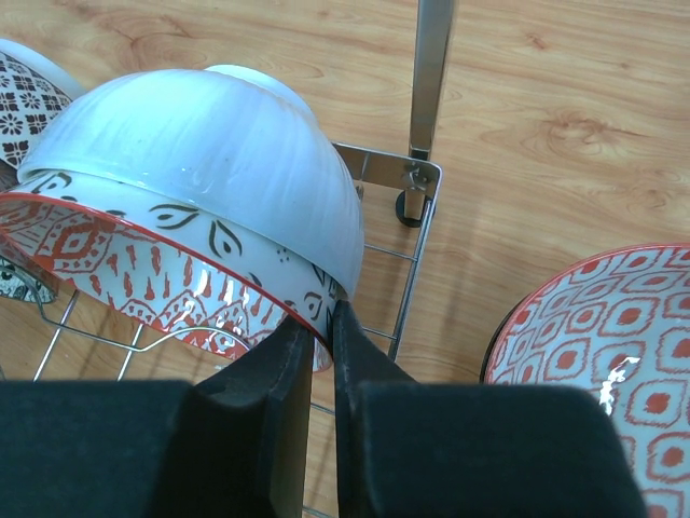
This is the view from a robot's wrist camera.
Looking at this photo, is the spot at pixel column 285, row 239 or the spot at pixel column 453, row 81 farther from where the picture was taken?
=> The spot at pixel column 453, row 81 lies farther out.
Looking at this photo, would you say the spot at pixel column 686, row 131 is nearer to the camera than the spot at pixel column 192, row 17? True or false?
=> true
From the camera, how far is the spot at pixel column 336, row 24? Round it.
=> Roughly 30 centimetres.
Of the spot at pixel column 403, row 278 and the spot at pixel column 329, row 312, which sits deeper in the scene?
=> The spot at pixel column 403, row 278 is further.
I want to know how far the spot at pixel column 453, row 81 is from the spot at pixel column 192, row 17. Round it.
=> roughly 20 centimetres
